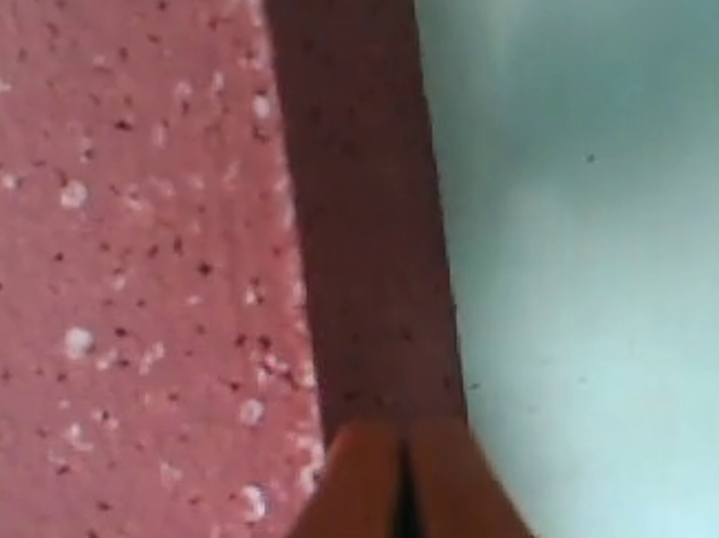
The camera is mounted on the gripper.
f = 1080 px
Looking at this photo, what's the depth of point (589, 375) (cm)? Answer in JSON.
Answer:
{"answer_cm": 16.2}
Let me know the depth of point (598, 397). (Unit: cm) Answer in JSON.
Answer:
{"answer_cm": 16.1}
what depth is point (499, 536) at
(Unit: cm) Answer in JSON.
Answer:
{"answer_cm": 9.0}
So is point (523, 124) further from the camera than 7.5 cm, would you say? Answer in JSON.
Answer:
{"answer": true}
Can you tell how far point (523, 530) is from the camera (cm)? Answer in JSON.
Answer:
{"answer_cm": 9.2}
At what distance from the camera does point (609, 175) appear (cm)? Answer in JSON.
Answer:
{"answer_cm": 15.6}
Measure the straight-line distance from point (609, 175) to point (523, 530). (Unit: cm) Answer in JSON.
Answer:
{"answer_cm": 7.7}
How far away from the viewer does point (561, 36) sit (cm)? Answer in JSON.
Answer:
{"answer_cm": 15.6}
